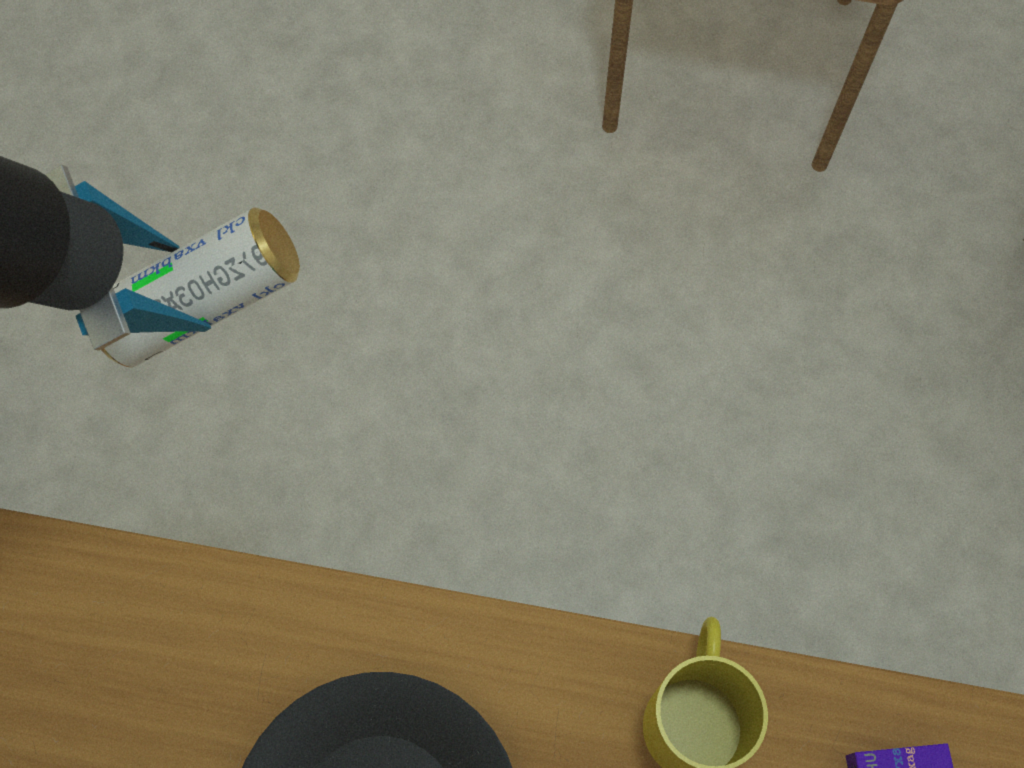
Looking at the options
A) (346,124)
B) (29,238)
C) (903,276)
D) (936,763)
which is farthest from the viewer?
(346,124)

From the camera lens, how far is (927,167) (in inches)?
80.81

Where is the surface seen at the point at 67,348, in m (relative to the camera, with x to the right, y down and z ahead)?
(-0.745, -0.060, 1.935)

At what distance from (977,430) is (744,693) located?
3.849 ft

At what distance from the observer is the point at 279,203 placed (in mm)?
2039

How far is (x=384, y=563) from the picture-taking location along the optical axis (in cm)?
178.8

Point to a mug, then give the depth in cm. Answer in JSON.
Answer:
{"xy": [706, 710], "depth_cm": 90.2}

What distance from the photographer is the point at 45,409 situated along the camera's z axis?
1893mm

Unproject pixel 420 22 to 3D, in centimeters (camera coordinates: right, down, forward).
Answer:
(-17.3, -68.5, 218.9)

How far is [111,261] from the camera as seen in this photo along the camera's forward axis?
615 mm

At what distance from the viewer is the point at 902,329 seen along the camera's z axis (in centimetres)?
193.1

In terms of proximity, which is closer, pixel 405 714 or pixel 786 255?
pixel 405 714

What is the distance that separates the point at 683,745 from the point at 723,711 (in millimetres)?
41

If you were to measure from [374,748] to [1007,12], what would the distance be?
192.8 centimetres

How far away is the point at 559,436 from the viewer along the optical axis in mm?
1865

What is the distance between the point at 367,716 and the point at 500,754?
0.108m

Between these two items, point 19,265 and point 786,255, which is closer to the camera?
point 19,265

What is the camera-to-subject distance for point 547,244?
2.001 meters
